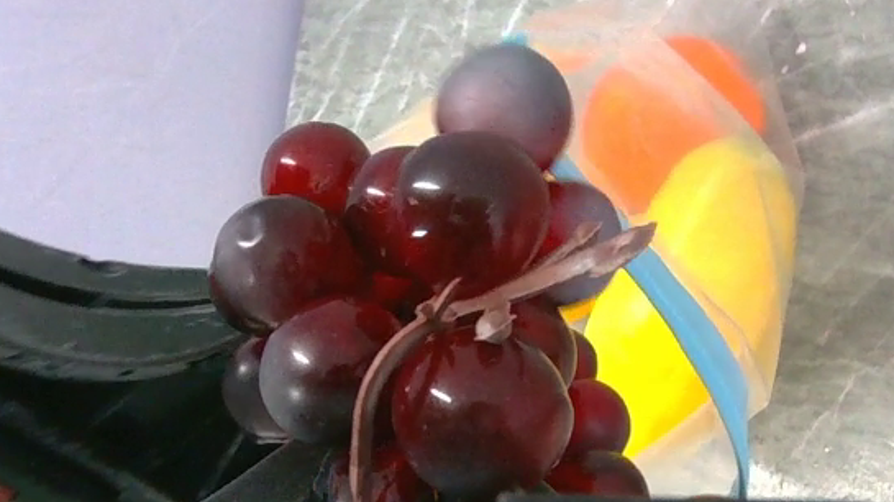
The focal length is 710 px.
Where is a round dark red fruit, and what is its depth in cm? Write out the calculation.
Pixel: (479, 402)
Opposite edges: (395, 431), (564, 391)
Size in pixels = sqrt((564 - 395)**2 + (431 - 391)**2) = 174 px
True size ~ 2.2 cm
Distance = focal length * true size / size in pixels = 710 * 2.2 / 174 = 9.0 cm
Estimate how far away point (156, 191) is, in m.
0.577
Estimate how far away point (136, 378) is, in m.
0.134
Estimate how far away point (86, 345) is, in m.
0.126
